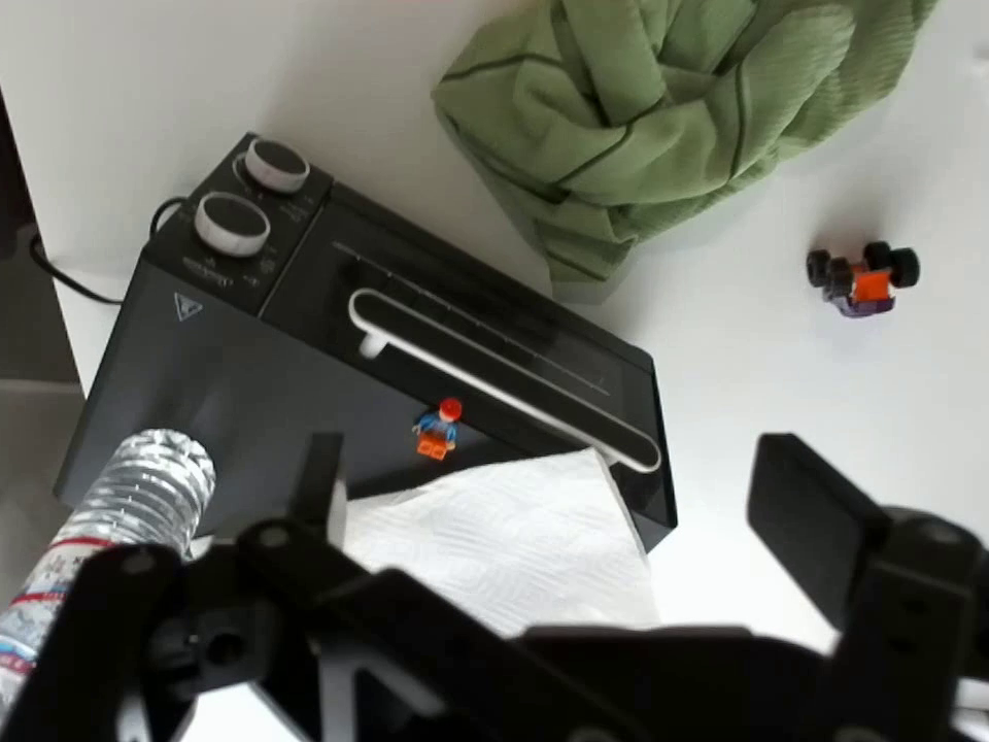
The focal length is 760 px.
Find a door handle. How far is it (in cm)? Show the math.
Position in the image: (401, 328)
Endpoints: (348, 312), (652, 470)
Apparent size = √((652 - 348)² + (470 - 312)²) = 343 px
Physical size ≈ 19.5 cm
Depth = focal length × physical size / apparent size = 760 × 19.5 / 343 = 43.2 cm
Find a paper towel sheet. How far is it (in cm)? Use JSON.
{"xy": [511, 534], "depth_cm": 46.9}
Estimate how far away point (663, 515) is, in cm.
46.8
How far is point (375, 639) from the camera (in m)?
0.086
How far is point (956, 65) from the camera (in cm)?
49.6
